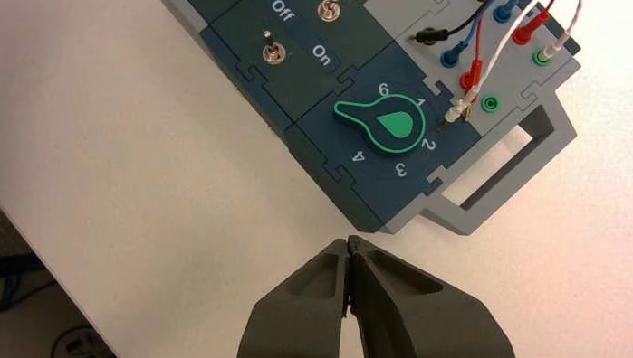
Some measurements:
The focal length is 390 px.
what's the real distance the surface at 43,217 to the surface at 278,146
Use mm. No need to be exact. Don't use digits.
Two hundred thirty-one millimetres.
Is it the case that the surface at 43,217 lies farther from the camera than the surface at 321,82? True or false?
True.
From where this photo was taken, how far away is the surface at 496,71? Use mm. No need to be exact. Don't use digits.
Two hundred ninety-one millimetres.
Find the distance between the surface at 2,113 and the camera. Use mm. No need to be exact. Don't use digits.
Three hundred seventy-four millimetres.
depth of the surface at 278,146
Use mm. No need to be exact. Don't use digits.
Three hundred seventy-two millimetres.
